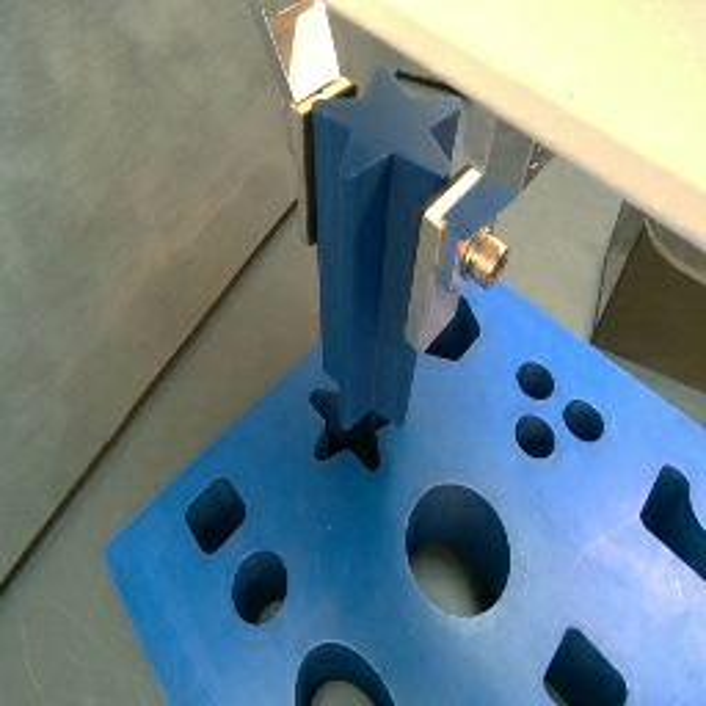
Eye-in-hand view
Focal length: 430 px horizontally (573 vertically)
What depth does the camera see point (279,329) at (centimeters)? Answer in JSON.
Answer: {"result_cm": 31.4}
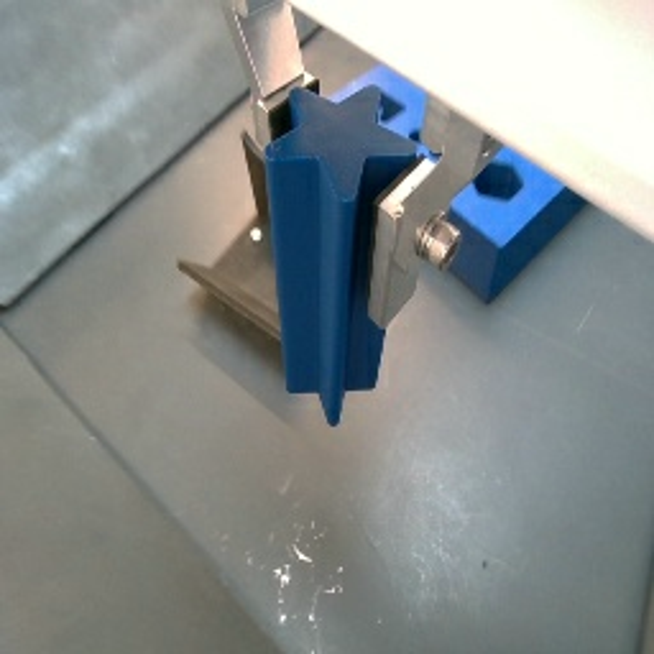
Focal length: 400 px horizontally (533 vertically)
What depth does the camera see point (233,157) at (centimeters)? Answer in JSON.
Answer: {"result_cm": 47.9}
